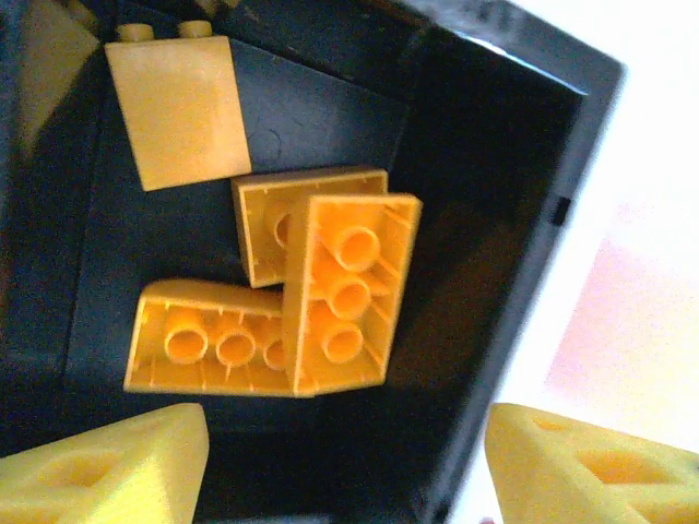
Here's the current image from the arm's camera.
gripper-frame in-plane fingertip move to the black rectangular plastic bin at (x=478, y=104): 1.5 in right, 2.3 in up
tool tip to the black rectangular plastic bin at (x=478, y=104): 3.8 in
